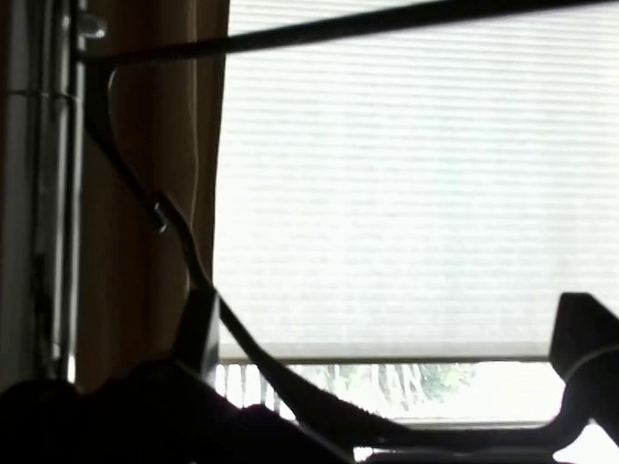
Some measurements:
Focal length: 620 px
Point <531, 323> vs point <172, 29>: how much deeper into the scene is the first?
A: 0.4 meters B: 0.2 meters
B

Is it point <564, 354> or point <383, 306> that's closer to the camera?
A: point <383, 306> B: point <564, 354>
B

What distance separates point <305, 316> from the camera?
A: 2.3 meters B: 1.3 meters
B

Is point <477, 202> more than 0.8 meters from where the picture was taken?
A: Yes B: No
A

